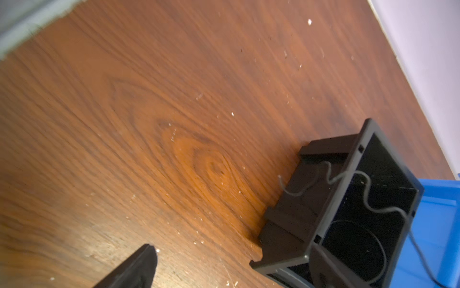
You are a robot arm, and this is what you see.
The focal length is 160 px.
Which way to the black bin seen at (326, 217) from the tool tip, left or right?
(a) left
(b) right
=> b
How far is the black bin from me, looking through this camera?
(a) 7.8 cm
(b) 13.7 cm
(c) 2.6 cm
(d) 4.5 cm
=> b
